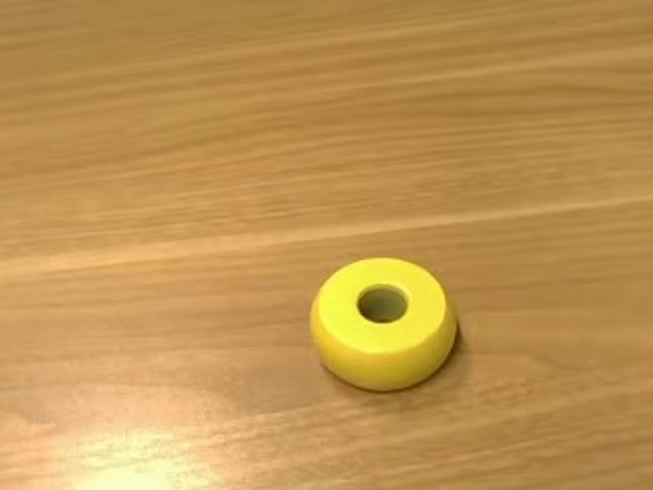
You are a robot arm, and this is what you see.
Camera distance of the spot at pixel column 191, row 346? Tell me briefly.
About 10.8 inches.
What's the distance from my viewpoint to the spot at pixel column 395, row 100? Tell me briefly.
Its depth is about 15.0 inches.
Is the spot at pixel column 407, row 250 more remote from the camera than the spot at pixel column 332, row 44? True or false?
False.
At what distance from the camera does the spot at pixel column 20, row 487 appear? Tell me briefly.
The camera is 9.3 inches from the spot at pixel column 20, row 487.
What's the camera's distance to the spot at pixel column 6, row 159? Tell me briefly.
It's about 14.3 inches away.
